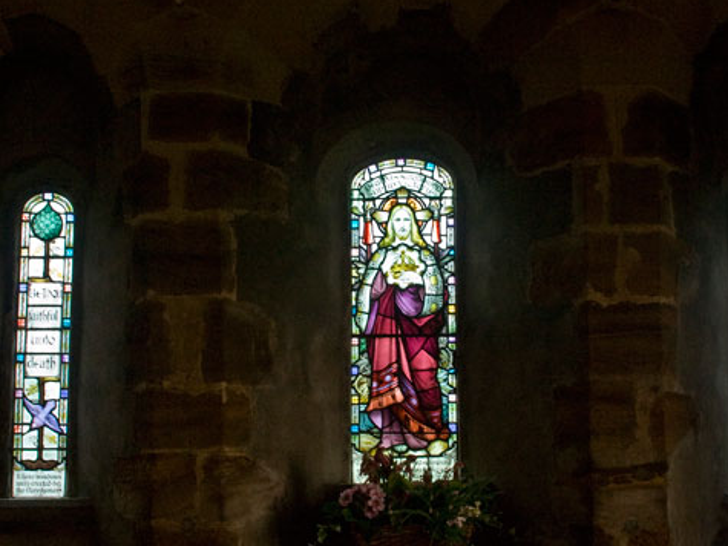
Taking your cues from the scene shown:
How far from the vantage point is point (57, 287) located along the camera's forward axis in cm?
534

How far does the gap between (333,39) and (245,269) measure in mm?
1065

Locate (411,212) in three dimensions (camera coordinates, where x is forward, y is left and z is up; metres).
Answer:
(5.38, -0.21, 0.26)

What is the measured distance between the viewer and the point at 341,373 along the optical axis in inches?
206

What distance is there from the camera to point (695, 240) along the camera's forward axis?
16.2 feet

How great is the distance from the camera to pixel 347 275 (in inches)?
210

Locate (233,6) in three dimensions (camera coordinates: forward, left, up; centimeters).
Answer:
(472, 49, 101)

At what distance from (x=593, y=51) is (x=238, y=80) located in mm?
1373

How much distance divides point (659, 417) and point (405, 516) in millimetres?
1006

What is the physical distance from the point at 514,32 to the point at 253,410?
5.90ft

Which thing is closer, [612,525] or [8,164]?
[612,525]

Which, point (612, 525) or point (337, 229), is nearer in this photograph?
point (612, 525)

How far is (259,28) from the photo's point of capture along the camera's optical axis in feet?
15.9

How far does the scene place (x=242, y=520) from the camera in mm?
4563

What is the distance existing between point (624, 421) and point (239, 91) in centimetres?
192

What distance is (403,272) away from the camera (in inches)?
210

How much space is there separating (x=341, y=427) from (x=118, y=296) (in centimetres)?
108

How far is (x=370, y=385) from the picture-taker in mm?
5257

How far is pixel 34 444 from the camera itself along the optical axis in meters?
5.23

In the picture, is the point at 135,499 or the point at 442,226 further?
the point at 442,226

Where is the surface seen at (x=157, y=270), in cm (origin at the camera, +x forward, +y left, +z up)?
(463, 77, 1)
